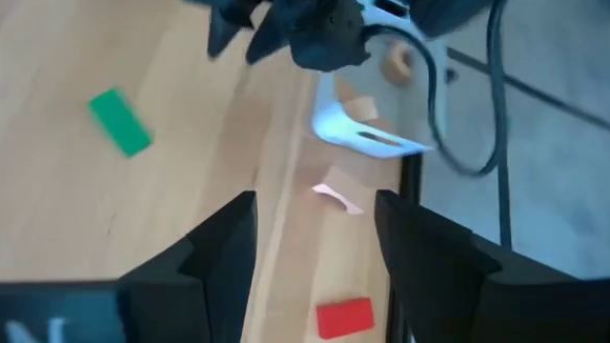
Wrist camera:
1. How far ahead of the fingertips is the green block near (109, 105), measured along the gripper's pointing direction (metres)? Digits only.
0.229
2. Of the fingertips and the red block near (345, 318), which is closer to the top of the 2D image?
the fingertips
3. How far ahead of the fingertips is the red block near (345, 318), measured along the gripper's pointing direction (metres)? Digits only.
0.181
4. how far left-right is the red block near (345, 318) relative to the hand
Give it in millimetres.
56 right
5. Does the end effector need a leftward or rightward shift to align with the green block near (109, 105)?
left
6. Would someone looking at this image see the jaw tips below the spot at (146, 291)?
no
